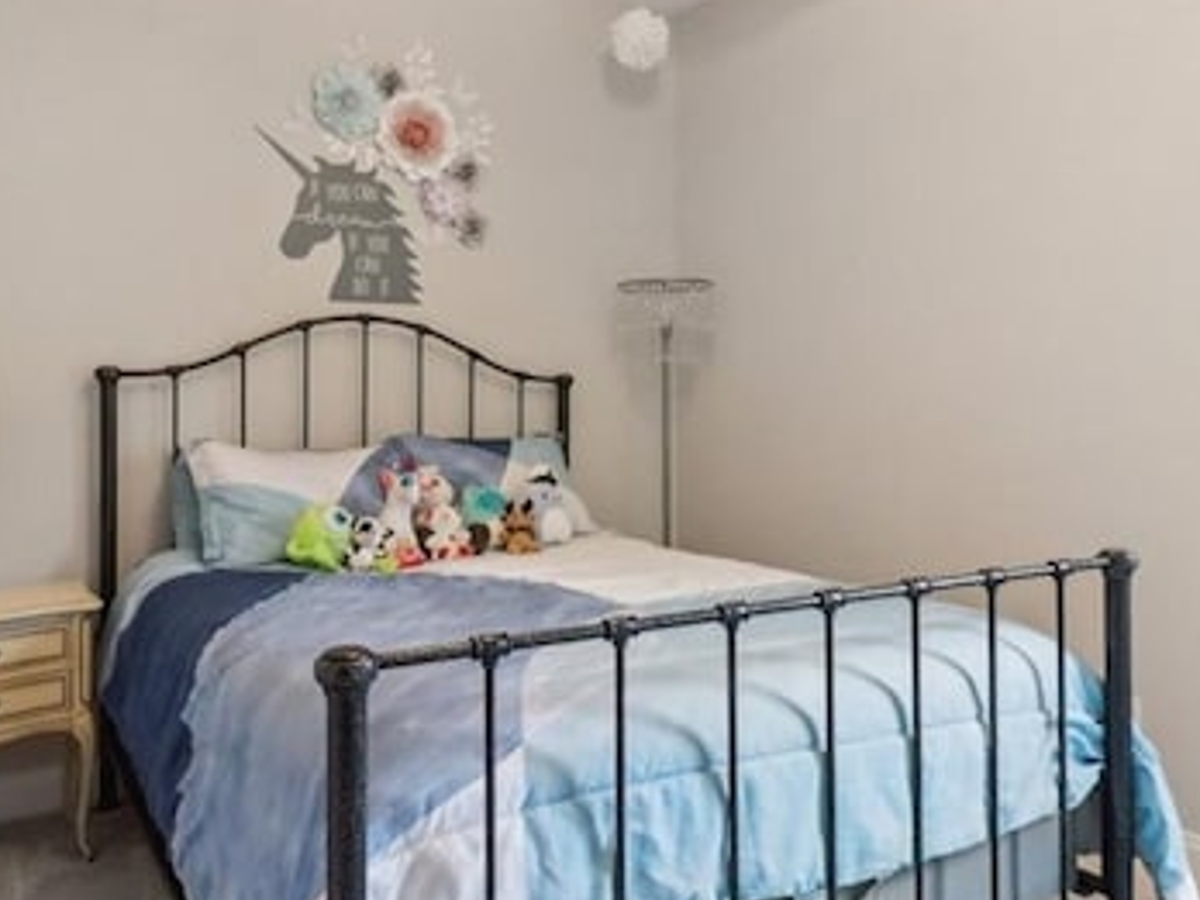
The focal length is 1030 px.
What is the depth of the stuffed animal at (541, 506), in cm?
316.6
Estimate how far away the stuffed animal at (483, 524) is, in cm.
302.3
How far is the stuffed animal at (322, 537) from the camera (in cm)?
269.7
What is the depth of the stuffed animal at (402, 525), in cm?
287.7
